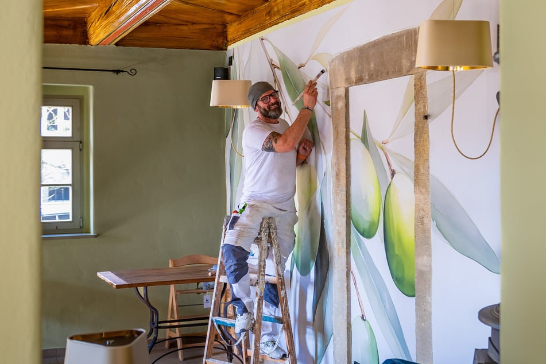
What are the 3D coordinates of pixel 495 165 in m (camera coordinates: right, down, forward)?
(0.99, -0.07, 2.62)

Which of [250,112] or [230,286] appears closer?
[230,286]

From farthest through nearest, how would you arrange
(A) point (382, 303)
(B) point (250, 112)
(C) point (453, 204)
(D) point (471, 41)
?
1. (B) point (250, 112)
2. (A) point (382, 303)
3. (C) point (453, 204)
4. (D) point (471, 41)

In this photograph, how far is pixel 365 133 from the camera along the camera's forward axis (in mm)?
3646

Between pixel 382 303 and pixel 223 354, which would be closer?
pixel 382 303

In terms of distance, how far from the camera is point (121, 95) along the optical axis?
581 centimetres

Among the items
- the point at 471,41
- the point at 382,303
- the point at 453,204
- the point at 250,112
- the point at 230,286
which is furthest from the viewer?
the point at 250,112

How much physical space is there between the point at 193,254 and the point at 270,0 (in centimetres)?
265

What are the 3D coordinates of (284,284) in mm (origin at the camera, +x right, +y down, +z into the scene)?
(82, 733, 4219)

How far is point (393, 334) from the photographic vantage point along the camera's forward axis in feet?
11.2

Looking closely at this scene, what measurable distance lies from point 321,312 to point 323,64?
175 cm

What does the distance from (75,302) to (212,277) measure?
1.83 m

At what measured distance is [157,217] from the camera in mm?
5957

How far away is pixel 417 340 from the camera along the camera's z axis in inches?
124

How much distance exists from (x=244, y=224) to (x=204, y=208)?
2.14 m

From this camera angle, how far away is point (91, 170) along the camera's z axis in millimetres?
5758

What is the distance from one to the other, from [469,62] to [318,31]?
74.7 inches

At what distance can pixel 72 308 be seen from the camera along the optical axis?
5.67 meters

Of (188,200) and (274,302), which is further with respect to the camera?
(188,200)

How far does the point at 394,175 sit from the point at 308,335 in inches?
64.6

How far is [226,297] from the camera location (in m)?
5.27

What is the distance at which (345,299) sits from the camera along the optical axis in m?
3.88

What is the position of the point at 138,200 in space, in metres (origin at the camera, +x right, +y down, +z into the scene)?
(-1.35, 0.18, 5.90)
